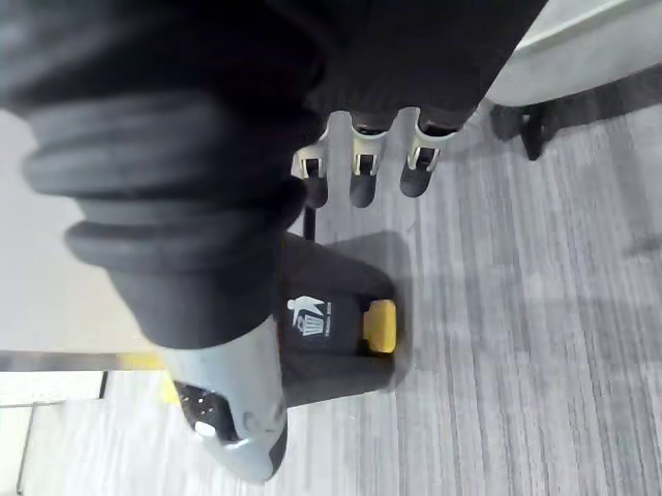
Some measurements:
- Along the optical axis, what's the offset from the surface at column 360, row 91 to the pictogram @ column 307, row 316? A rough figure will do. Spell it out. Write "not visible" for anything that's not in the picture.
- four hundred thirty-eight millimetres
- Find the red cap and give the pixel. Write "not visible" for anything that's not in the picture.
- not visible
